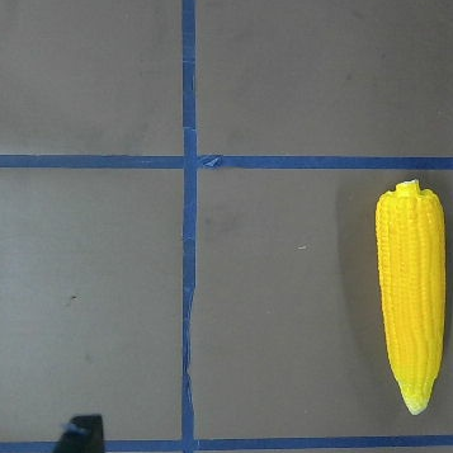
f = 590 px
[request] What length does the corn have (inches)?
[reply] 7.3 in
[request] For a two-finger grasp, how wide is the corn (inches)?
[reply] 1.8 in
